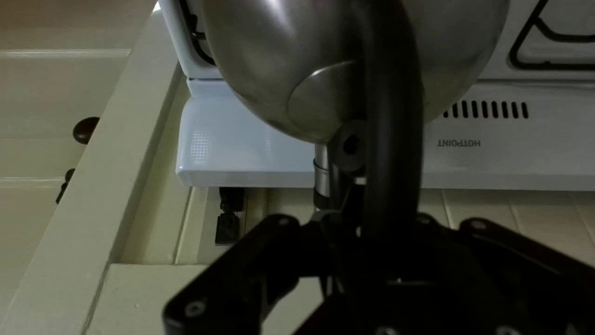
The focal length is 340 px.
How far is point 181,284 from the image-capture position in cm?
36.7

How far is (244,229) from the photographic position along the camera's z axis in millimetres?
410

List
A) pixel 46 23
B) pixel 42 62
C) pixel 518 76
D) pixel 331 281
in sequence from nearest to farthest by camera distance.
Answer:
pixel 331 281, pixel 518 76, pixel 42 62, pixel 46 23

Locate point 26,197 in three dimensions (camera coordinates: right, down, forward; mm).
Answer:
(-465, 49, 582)

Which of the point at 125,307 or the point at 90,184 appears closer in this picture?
the point at 125,307

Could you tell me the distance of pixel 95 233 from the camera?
40.0 centimetres

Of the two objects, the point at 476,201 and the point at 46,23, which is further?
the point at 46,23

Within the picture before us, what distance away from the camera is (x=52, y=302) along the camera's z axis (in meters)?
0.353

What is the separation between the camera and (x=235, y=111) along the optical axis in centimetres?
38.7

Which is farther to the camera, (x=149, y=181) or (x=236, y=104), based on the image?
(x=149, y=181)

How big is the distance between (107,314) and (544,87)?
529 mm

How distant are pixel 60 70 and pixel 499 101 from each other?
891 mm

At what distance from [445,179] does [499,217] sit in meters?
0.115

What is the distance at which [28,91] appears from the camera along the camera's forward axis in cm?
74.8

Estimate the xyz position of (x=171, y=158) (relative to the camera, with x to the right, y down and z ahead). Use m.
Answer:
(-0.183, -0.015, 0.487)

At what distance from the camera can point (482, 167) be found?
36.0 cm

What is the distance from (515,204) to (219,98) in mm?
390

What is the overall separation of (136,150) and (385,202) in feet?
1.459

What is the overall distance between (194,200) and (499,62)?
15.44 inches

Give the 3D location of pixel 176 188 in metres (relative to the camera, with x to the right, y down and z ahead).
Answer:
(-0.164, 0.026, 0.457)

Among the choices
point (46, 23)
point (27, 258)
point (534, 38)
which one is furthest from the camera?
point (46, 23)

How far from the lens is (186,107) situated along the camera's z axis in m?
0.390

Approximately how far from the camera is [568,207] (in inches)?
16.88
